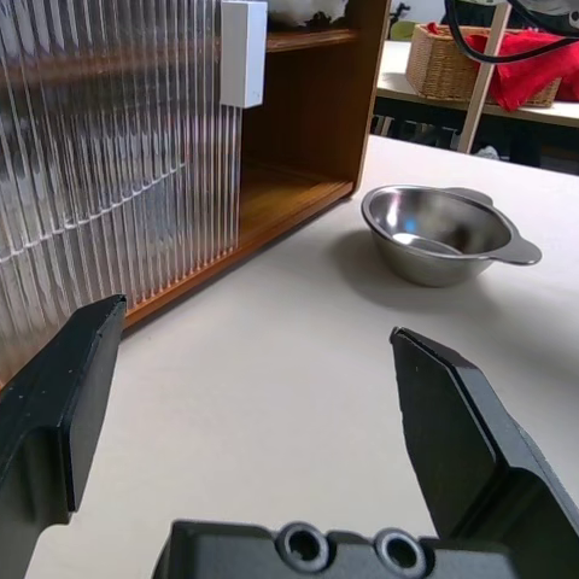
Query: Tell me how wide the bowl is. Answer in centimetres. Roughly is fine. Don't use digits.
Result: eleven centimetres
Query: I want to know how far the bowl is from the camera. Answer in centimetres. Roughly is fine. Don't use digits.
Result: forty-two centimetres
